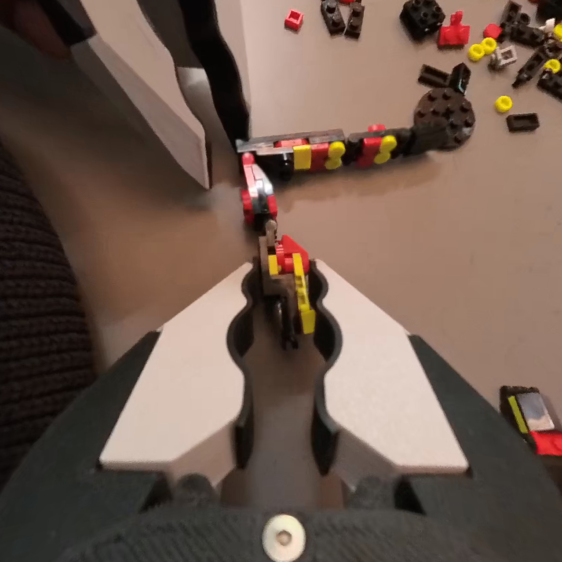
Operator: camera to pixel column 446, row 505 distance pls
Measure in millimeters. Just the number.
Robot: 56
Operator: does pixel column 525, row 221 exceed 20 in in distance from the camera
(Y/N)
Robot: N
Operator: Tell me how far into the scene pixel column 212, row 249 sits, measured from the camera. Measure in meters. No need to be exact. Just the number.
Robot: 0.16
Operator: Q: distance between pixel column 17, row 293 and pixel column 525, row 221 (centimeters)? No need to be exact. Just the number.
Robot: 22
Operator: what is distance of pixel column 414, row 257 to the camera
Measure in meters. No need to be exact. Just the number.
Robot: 0.17
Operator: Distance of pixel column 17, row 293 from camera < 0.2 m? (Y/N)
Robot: Y
